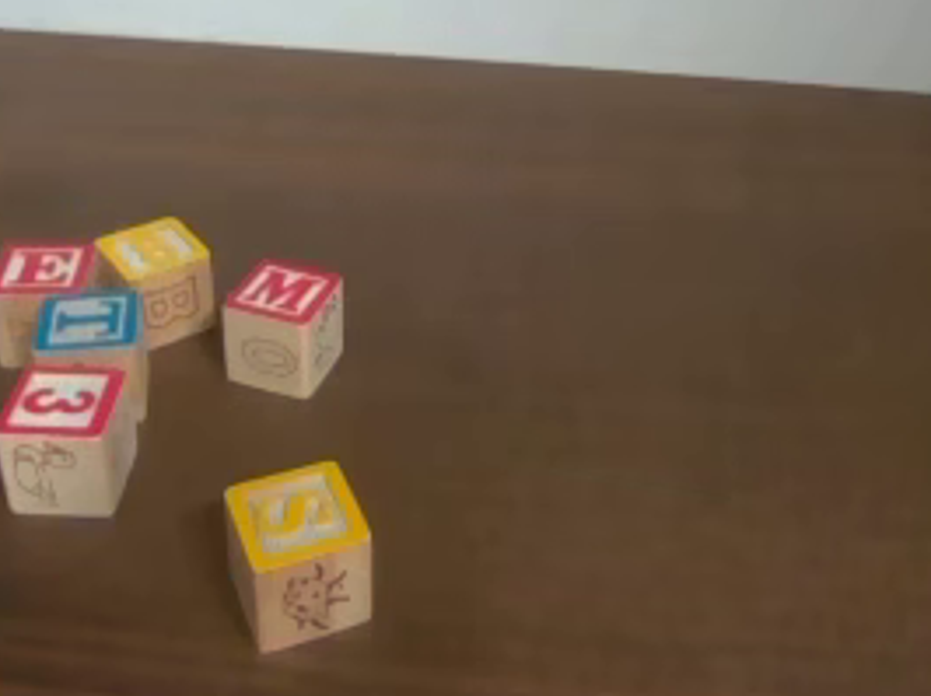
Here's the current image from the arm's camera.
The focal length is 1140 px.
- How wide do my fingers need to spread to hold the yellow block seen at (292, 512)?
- 1.2 inches.
